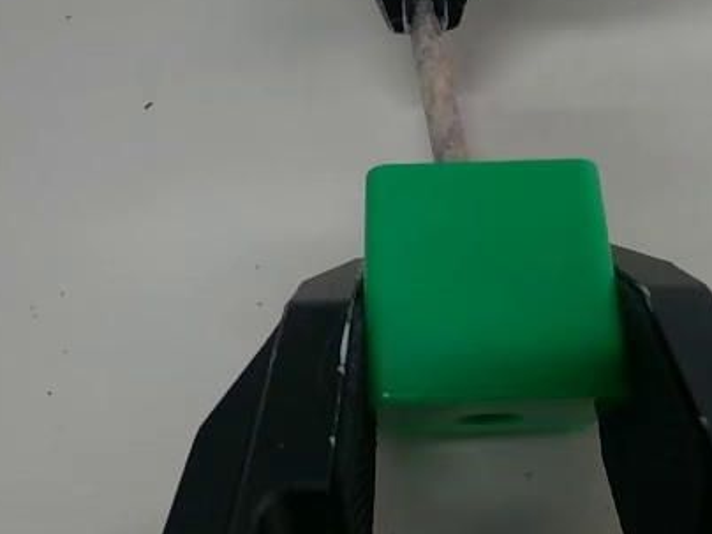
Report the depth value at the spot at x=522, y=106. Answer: ~11.3 centimetres.
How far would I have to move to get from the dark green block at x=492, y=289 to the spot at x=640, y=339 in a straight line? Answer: ~1.6 centimetres.
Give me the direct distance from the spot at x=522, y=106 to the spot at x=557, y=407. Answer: ~5.7 centimetres.
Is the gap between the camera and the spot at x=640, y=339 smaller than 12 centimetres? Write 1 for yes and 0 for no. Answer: 1
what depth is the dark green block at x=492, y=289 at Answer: ~7.4 centimetres.
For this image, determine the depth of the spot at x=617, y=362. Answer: ~7.0 centimetres.
